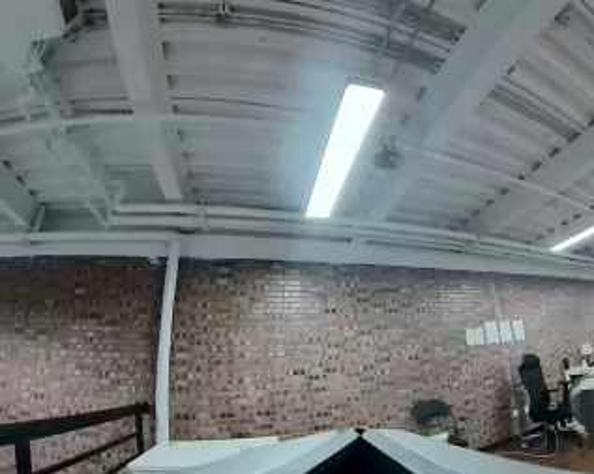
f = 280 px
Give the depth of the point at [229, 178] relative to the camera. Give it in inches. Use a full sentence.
Seen from the camera, the point at [229, 178] lies at a depth of 110.1 inches.
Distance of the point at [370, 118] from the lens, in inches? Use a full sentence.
The point at [370, 118] appears at a camera distance of 56.0 inches.
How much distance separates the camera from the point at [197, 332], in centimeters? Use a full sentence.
The point at [197, 332] appears at a camera distance of 253.1 centimeters.
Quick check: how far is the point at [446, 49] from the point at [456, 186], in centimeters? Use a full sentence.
Measured point to point, the point at [446, 49] and the point at [456, 186] are 160.5 centimeters apart.
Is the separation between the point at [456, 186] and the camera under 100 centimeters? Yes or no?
no
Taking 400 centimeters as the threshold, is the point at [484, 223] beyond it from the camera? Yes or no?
no
